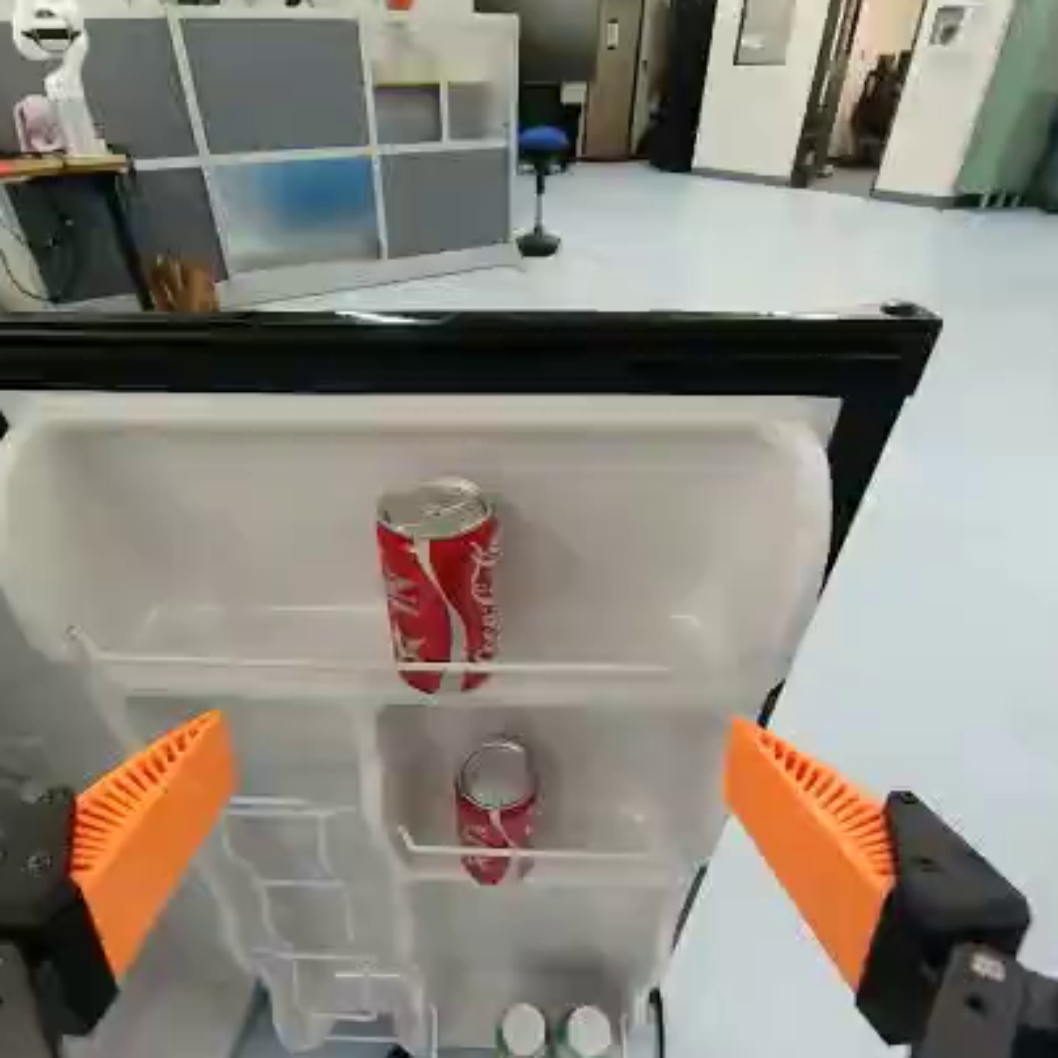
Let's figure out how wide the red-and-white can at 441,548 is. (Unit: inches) 1.9 in
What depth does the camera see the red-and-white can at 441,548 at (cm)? 27.6 cm
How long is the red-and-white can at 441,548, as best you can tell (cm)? 10.5 cm
